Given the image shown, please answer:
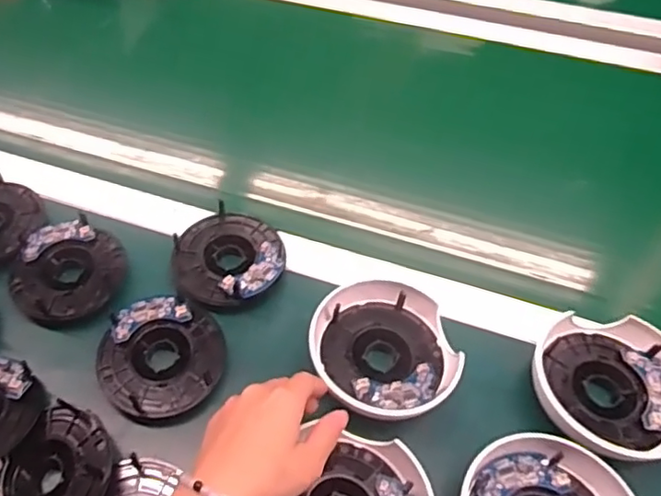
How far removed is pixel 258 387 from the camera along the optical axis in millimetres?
381

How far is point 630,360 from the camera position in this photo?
50.2 cm

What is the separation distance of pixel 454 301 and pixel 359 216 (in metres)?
0.14

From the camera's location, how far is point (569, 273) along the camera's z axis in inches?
22.94

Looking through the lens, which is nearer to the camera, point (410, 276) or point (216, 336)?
point (216, 336)

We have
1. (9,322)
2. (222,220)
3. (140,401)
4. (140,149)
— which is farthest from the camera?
(140,149)

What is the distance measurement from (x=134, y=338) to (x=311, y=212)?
0.725 ft

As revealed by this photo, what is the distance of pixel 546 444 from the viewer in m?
0.44

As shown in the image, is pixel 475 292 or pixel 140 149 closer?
pixel 475 292

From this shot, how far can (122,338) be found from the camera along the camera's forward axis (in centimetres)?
46.7

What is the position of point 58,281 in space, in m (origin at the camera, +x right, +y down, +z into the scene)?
(-0.251, 0.031, 0.518)

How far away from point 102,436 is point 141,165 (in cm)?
30.9

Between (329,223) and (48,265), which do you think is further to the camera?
(329,223)

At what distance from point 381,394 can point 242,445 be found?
5.70 inches

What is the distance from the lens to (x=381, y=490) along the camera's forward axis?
416 millimetres

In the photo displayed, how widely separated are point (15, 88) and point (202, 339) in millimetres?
961

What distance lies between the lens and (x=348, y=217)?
1.984 ft

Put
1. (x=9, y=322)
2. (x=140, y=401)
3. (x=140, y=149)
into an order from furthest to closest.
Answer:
(x=140, y=149) → (x=9, y=322) → (x=140, y=401)

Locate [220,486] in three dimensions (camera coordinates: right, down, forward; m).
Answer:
(-0.062, 0.133, 0.325)

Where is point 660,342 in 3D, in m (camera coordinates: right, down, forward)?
(0.256, 0.074, 0.498)

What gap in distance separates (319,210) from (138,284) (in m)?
0.20

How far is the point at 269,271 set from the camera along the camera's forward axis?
52.0cm

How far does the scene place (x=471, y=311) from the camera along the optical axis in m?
0.51
